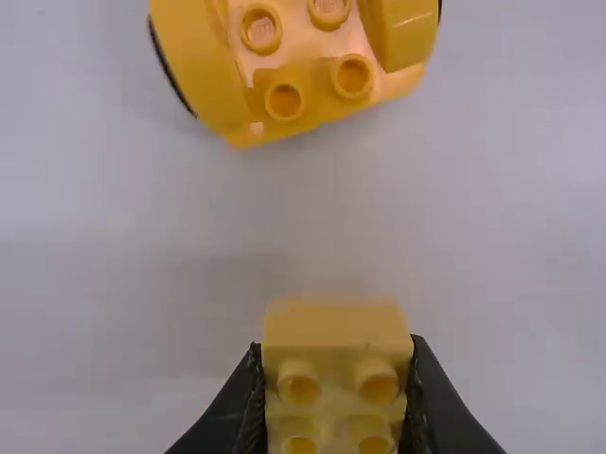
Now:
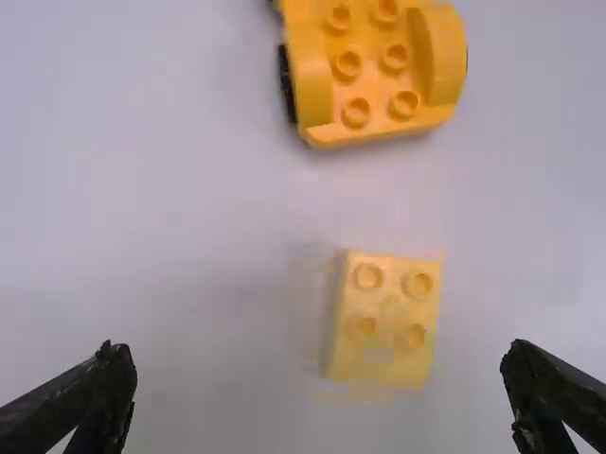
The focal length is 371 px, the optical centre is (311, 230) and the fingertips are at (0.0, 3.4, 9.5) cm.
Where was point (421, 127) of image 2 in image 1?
[379, 102]
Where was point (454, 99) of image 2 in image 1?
[423, 57]
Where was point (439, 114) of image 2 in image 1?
[403, 83]
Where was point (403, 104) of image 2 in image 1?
[349, 80]
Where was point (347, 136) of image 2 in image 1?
[275, 136]
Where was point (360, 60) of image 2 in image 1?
[277, 16]
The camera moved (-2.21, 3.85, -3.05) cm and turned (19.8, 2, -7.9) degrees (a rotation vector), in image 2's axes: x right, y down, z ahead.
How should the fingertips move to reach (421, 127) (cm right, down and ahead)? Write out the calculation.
Match in image 1: (379, 102)
Lens distortion: small
Corrected for the turn = (379, 102) rotated by (-19.8, -2, 7.9) degrees = (370, 244)
Shift in y = 244 - 127 = 117 px
Pixels from centre = 244 - 230 = 14 px
Depth = (focal length * move down - pixels from centre * move ahead) / shift = (371 * 3.85 - 14 * (-3.05)) / 117 = (1428.35 - (-42.7)) / 117 = 1471.05 / 117 = 12.6 cm
Right of the camera = (x - centre x) * depth / focal length = (421 - 311) * 12.6 / 371 = 3.7 cm
Down from the camera = (y - centre y) * depth / focal length = (127 - 230) * 12.6 / 371 = -3.5 cm
From the fingertips = (right, down, depth) - fingertips = (3.7, -3.5, 12.6) - (0.0, 3.4, 9.5) = (3.7, -6.9, 3.1) cm
Between the fingers? no
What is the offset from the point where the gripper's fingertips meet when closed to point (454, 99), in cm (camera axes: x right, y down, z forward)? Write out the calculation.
Match in image 1: (423, 57)
Lens distortion: small
Corrected for the turn = (423, 57) rotated by (-19.8, -2, 7.9) degrees = (412, 211)
Shift in y = 211 - 99 = 112 px
Pixels from centre = 211 - 230 = -19 px
Depth = (focal length * move down - pixels from centre * move ahead) / shift = (371 * 3.85 - (-19) * (-3.05)) / 112 = (1428.35 - 57.95) / 112 = 1370.4 / 112 = 12.2 cm
Right of the camera = (x - centre x) * depth / focal length = (454 - 311) * 12.2 / 371 = 4.7 cm
Down from the camera = (y - centre y) * depth / focal length = (99 - 230) * 12.2 / 371 = -4.3 cm
From the fingertips = (right, down, depth) - fingertips = (4.7, -4.3, 12.2) - (0.0, 3.4, 9.5) = (4.7, -7.7, 2.7) cm
Between the fingers? no
